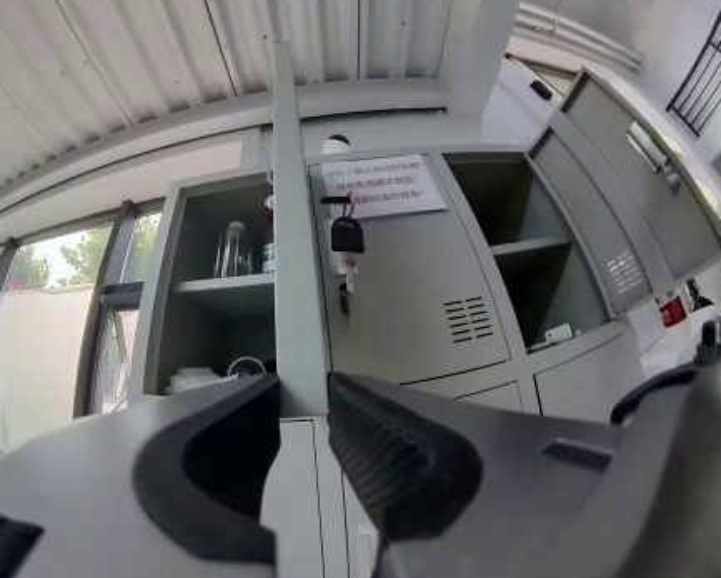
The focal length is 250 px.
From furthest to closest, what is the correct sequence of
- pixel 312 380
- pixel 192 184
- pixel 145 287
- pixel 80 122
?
pixel 80 122 → pixel 192 184 → pixel 145 287 → pixel 312 380

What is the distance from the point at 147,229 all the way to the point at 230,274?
1.308 metres

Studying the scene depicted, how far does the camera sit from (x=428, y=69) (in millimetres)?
1177

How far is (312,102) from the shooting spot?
3.516 ft

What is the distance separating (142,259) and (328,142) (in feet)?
4.462

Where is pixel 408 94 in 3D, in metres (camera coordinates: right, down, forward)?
(0.314, -1.035, 1.152)

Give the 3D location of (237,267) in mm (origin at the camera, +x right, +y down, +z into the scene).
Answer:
(-263, -43, 495)

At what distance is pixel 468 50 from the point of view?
2.984ft

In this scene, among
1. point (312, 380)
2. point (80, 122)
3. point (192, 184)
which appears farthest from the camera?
point (80, 122)

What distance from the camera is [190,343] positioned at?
1.425ft

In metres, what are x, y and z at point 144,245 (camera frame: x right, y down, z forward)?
(-1.296, -0.234, 1.146)

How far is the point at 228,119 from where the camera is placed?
39.77 inches

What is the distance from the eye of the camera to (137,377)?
0.945 ft

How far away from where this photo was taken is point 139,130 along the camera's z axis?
0.919 metres

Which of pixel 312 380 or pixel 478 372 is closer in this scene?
pixel 312 380

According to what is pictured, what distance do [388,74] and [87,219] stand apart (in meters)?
2.323

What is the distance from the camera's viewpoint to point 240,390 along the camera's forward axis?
82mm

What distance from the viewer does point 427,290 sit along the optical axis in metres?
0.392

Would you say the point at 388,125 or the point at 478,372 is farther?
the point at 388,125

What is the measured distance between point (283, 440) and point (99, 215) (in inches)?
80.79

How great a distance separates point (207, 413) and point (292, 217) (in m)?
0.095

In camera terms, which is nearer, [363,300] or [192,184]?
[363,300]

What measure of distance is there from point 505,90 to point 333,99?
138.1cm
